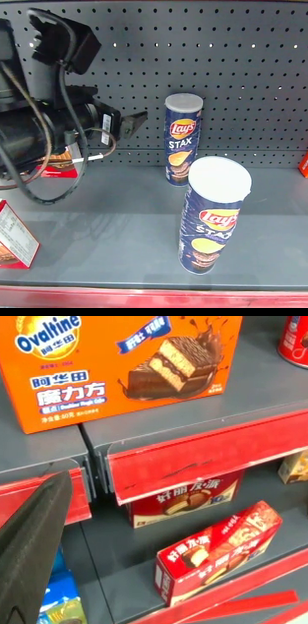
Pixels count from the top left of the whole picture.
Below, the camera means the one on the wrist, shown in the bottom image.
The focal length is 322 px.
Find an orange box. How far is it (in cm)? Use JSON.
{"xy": [112, 365], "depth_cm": 23.0}
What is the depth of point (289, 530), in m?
0.724
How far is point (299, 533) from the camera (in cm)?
72.3
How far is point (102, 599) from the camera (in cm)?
59.4
